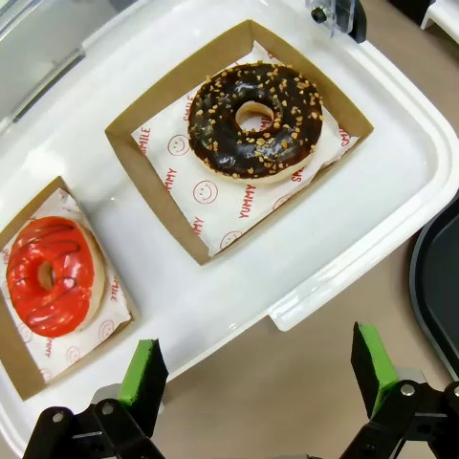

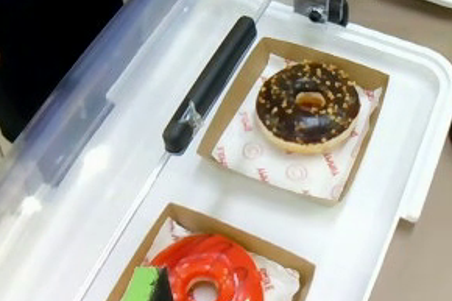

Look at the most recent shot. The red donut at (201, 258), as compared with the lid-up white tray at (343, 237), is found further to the left in the image.
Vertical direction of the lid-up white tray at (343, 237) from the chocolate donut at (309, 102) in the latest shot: down
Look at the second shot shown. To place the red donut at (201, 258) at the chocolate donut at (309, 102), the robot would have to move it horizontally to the right in the image.
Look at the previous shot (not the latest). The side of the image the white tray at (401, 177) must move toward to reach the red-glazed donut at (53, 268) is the left.
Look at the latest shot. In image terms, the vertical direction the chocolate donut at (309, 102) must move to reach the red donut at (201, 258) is down.
